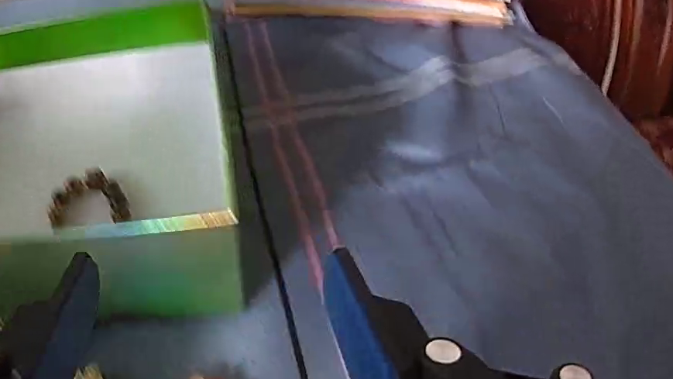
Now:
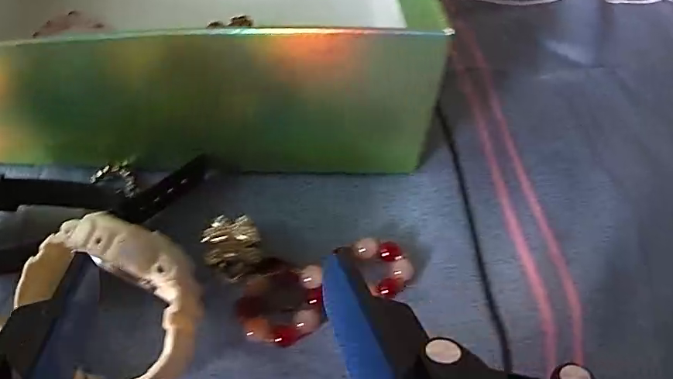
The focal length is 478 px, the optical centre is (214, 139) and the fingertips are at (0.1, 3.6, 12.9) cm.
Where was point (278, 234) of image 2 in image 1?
[125, 378]
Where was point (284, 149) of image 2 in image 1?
[121, 308]
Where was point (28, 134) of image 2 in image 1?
out of view
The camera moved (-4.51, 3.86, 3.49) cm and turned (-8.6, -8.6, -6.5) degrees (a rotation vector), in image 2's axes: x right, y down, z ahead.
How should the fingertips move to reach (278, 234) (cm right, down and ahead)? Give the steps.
In image 1: (125, 378)
Lens distortion: too large to triangulate
Depth by eye ≈ 18.3 cm
Right of the camera = (x − centre x) × depth ÷ focal length = (278 − 214) × 18.3 ÷ 478 = 2.5 cm
Down from the camera = (y − centre y) × depth ÷ focal length = (234 − 139) × 18.3 ÷ 478 = 3.6 cm
Offset = (right, down, depth) − fingertips = (2.5, 3.6, 18.3) − (0.1, 3.6, 12.9) = (2.4, 0.0, 5.4) cm
Would closing now pinch that exact spot? no
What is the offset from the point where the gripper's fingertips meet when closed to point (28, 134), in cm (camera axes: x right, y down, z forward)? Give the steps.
In image 1: out of view, so can't triangulate
Depth by eye ≈ 20.1 cm
Right of the camera ≈ -8.3 cm
Down from the camera ≈ -0.2 cm
Offset = (right, down, depth) − fingertips = (-8.3, -0.2, 20.1) − (0.1, 3.6, 12.9) = (-8.4, -3.8, 7.2) cm
Would closing now pinch that exact spot? no
